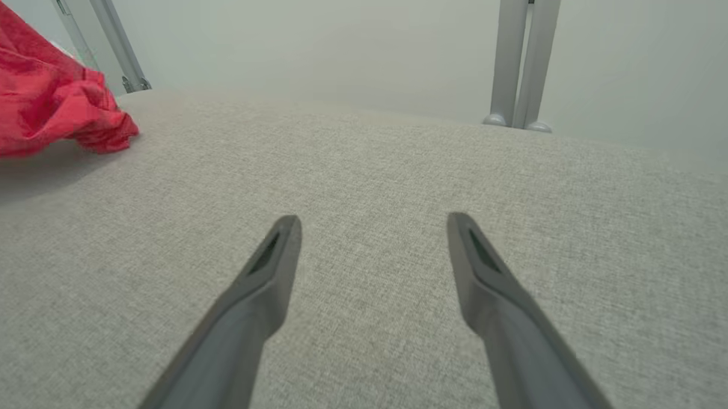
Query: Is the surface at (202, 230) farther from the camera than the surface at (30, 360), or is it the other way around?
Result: surface at (202, 230)
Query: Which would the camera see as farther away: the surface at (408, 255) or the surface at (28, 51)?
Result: surface at (28, 51)
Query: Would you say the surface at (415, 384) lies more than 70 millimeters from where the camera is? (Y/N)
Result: Y
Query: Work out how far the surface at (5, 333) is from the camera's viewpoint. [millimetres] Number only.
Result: 181
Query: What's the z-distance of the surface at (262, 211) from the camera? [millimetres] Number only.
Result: 232
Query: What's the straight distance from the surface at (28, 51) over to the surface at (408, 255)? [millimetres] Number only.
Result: 368
